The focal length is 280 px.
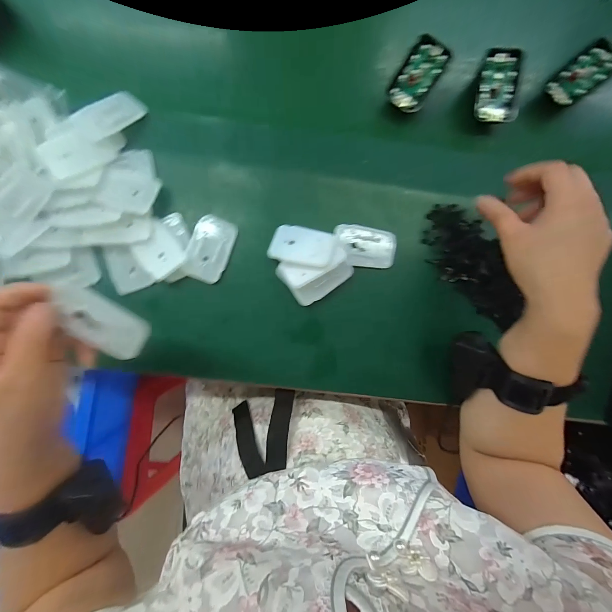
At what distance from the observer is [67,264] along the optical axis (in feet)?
1.010

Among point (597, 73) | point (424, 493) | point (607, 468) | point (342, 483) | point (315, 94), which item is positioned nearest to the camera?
point (424, 493)

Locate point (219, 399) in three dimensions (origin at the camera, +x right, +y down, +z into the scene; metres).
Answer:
(-0.134, 0.145, 0.439)

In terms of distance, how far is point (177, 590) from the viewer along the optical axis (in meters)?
0.161

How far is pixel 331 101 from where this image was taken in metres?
0.678

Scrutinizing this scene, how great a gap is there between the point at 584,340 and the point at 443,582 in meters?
0.208

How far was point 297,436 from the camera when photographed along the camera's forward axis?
0.329 metres

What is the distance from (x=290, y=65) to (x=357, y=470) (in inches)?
31.17

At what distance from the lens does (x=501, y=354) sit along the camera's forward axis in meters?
0.269

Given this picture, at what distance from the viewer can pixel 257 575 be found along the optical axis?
6.39 inches

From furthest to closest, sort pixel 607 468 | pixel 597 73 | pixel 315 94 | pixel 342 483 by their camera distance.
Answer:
pixel 315 94, pixel 607 468, pixel 597 73, pixel 342 483

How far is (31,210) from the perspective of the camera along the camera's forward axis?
29.1 cm

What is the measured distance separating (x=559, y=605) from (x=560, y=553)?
0.048 meters

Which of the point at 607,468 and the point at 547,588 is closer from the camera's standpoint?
the point at 547,588

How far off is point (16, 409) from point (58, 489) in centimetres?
8.6

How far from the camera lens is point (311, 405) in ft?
1.214

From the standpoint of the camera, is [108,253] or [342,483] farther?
[108,253]

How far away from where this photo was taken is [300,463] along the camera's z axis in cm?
30.9

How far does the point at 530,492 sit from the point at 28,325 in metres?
0.421

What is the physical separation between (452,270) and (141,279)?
1.156ft

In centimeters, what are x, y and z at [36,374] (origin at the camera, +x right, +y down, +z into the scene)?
(-18.8, 4.7, 19.7)

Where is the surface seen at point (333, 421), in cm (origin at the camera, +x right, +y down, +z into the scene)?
(3.4, 14.2, 34.6)

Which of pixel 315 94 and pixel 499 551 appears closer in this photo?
pixel 499 551
